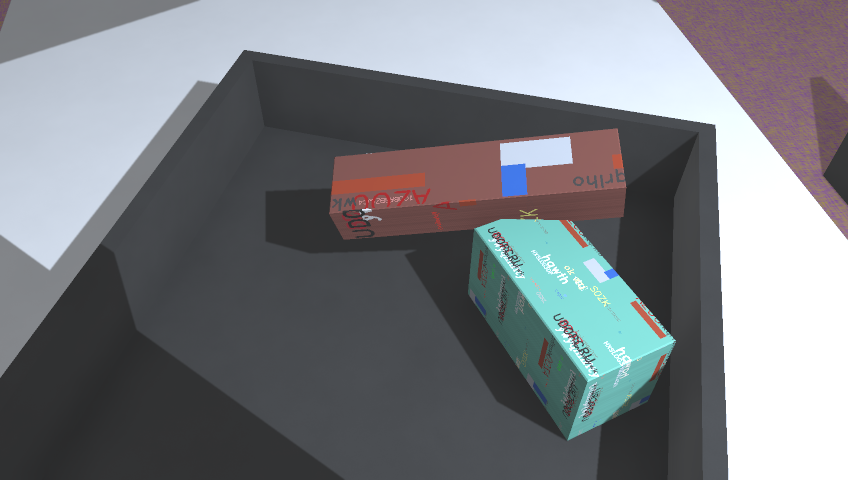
Query: is the camera less than 0.2 metres away from the box located at 566,320
Yes or no?
Result: no
Query: I'm wondering how far the spot at 767,158 is from the box located at 566,320. (Unit: m) No need to be exact.
Result: approx. 0.34 metres
Query: I want to know how far the spot at 257,216 is from the camera. (Unit: m) No need to be exact.
Result: approx. 0.60 metres
Query: What's the depth of the spot at 262,359 in this frame (m)? No need to be exact.
Result: approx. 0.51 metres
Query: How far from the spot at 14,193 is the spot at 551,304 (m)? No need to be exact.
Result: approx. 0.47 metres
Query: What is the depth value of the spot at 507,195 (m)? No need to be exact.
Result: approx. 0.48 metres
Query: Need depth of the spot at 14,193 from the camera. (Unit: m) No need to be exact.
Result: approx. 0.62 metres
Query: What's the depth to the spot at 767,158 (m)? No need to be exact.
Result: approx. 0.66 metres
